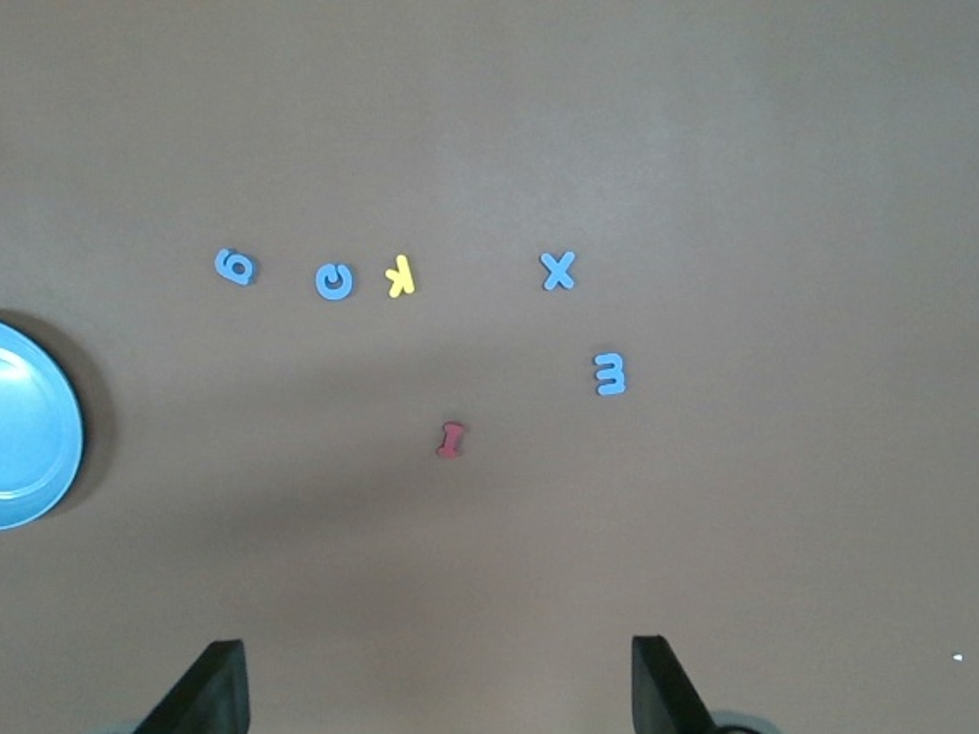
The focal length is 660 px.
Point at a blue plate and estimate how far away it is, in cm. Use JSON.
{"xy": [9, 406], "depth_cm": 57.8}
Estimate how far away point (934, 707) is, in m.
0.653
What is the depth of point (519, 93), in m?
0.539
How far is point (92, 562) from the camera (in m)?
0.626
